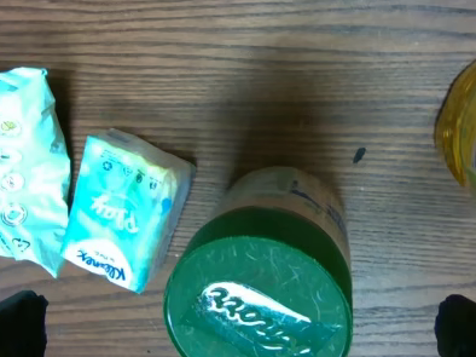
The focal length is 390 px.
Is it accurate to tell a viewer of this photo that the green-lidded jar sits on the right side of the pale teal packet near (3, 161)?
yes

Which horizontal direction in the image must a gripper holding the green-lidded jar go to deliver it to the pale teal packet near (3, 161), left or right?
left

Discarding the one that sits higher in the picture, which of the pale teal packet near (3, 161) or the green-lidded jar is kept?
the green-lidded jar

